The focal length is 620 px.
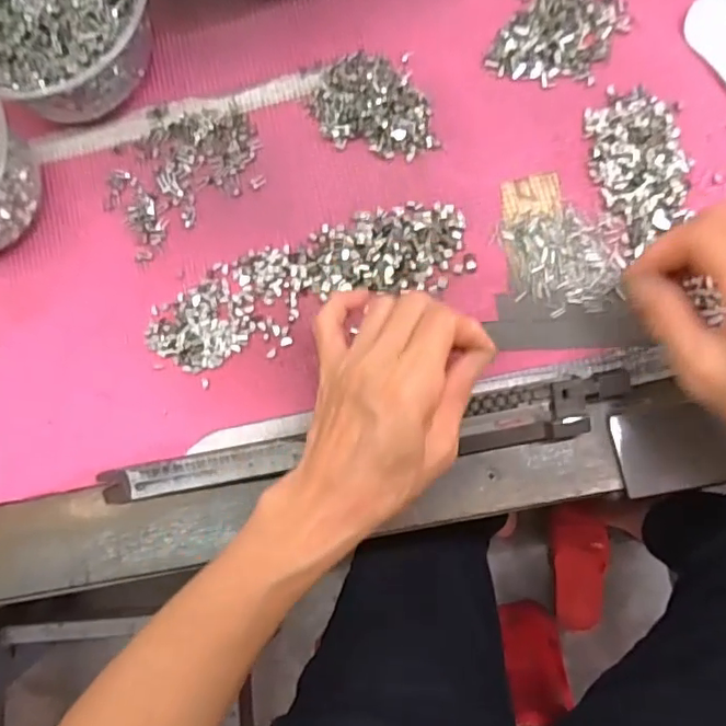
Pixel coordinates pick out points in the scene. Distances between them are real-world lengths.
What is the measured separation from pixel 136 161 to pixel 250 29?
0.388 feet

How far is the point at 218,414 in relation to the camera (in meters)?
0.382

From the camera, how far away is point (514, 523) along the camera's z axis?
98.2 centimetres

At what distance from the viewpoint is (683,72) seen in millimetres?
401

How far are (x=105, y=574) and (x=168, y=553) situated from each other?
0.040 metres

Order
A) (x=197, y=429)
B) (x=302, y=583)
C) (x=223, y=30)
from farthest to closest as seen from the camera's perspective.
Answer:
(x=223, y=30)
(x=197, y=429)
(x=302, y=583)

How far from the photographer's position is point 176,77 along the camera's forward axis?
44.2 cm

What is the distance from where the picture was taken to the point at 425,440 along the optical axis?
0.989 ft

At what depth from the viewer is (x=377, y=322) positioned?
321 mm

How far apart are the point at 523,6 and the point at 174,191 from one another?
252 mm

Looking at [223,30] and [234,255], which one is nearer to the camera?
[234,255]

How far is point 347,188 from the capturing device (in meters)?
0.410

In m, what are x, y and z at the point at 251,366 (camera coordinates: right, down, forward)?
(-0.068, 0.004, 0.387)

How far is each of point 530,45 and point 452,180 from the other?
9.7cm

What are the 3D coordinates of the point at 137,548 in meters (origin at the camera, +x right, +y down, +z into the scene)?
(-0.139, 0.115, 0.377)

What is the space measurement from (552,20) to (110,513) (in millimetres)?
412

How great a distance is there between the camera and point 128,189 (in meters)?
0.427

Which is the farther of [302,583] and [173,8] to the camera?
[173,8]

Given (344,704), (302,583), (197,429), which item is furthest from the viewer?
(344,704)

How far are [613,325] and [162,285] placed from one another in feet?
0.911

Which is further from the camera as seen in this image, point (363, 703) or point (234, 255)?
point (363, 703)

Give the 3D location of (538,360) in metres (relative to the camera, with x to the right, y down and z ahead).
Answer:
(0.104, 0.000, 0.370)

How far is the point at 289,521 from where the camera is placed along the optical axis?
0.967ft
